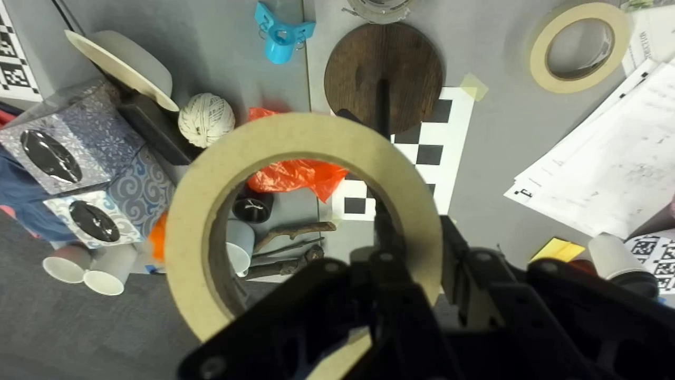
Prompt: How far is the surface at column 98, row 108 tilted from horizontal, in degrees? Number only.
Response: 87

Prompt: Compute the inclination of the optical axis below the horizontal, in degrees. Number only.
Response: 51

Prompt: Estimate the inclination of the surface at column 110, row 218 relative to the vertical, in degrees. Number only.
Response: 89

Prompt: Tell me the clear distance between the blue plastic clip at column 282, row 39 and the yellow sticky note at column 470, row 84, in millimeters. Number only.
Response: 226

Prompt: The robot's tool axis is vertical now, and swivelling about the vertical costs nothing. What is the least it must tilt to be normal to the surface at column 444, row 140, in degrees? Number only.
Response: 1

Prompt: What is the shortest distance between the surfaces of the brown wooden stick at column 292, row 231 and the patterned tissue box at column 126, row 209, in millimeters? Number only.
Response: 187

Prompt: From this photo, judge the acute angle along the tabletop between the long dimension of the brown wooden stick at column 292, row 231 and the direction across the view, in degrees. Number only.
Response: 23

